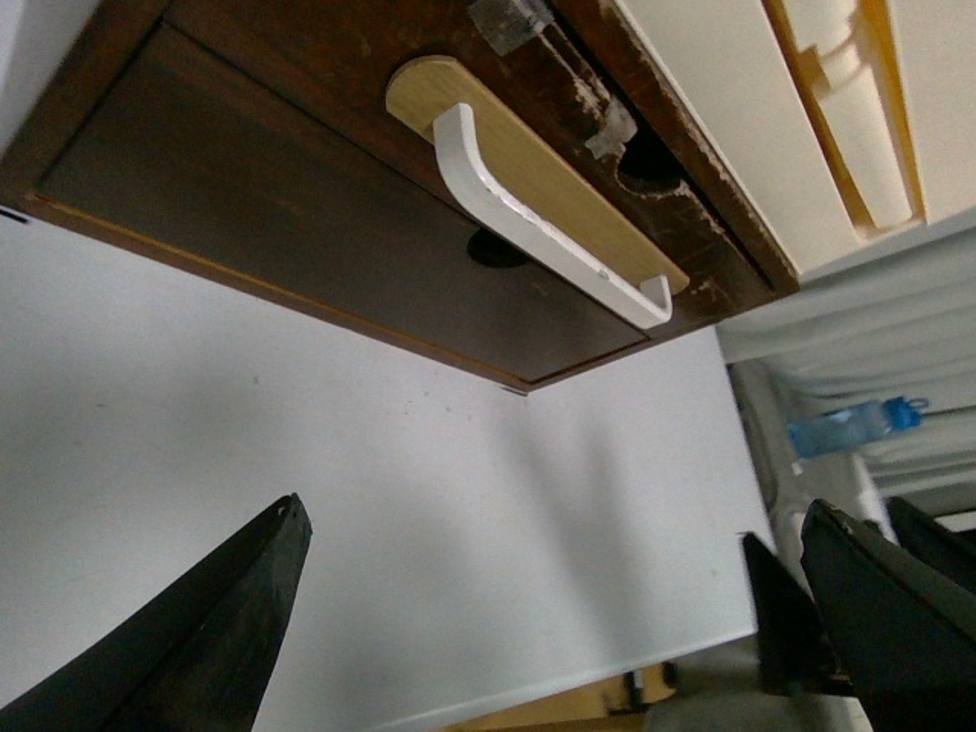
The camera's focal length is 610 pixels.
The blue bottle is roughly 0.062 m across.
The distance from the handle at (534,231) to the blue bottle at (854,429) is 0.905 m.
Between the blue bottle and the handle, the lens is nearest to the handle.
